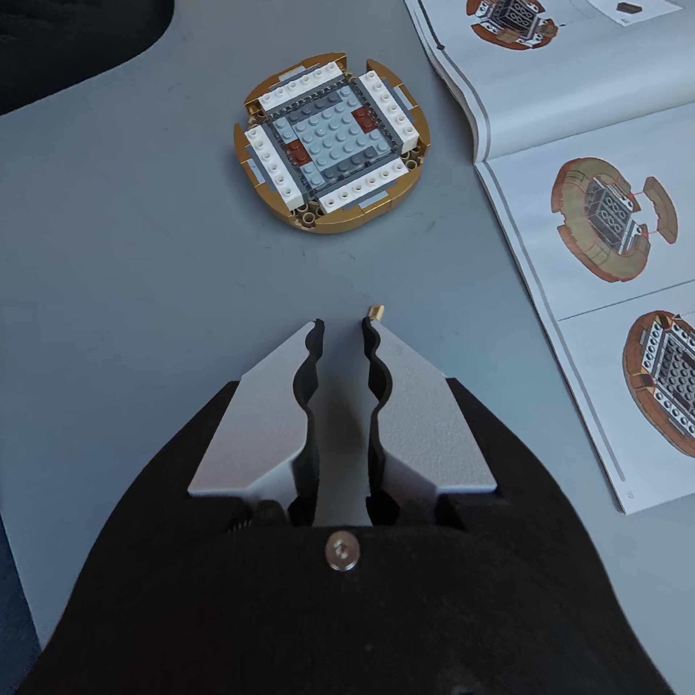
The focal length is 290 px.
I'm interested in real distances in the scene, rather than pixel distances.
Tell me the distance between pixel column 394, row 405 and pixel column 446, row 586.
1.8 inches

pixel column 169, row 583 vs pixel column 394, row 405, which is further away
Pixel column 394, row 405

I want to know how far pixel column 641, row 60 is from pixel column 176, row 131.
10.7 inches

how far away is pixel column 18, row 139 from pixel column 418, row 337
10.6 inches

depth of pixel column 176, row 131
7.0 inches

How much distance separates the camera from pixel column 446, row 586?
1.8 inches

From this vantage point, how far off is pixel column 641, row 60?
6.4 inches

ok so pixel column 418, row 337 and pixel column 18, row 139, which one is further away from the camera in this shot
Pixel column 18, row 139

